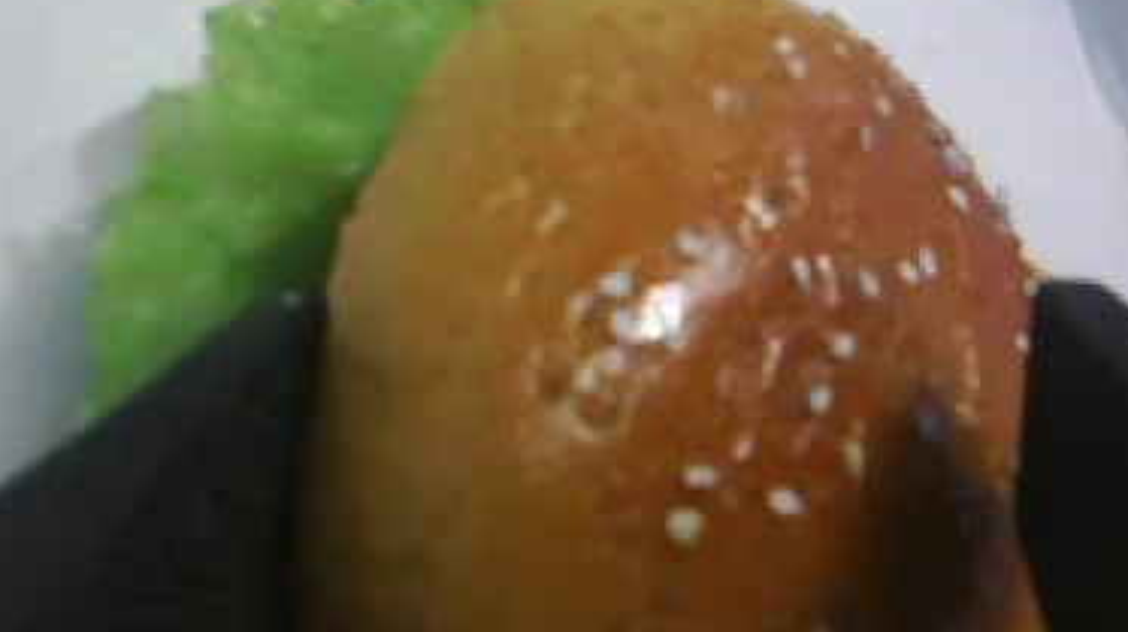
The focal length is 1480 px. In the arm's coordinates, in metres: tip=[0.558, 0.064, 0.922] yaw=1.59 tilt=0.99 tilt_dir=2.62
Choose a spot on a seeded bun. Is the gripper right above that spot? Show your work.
Seeded bun: at (675, 627)
Going straight down, the gripper lands at: (681, 447)
Offset right in the picture ≈ -0.013 m
Offset up in the picture ≈ -0.016 m
Picture right, in the arm's axes = (cos(yaw), sin(yaw)) = (cos(1.59), sin(1.59)) = (-0.019, 1.000)
Picture up, in the arm's axes = (-sin(yaw), cos(yaw)) = (-1.000, -0.019)
Move = offset right × picture right + offset up × picture up = -0.013 × (-0.019, 1.000) + (-0.016) × (-1.000, -0.019) = (0.016, -0.013) m
Target = tip + move = (0.558, 0.064) + (0.016, -0.013) = (0.574, 0.051) m
Length of the move = √(0.016² + (-0.013)²) = 0.021 m
Lined up (within 0.02 m)? 0.021 ≥ 0.02, so no
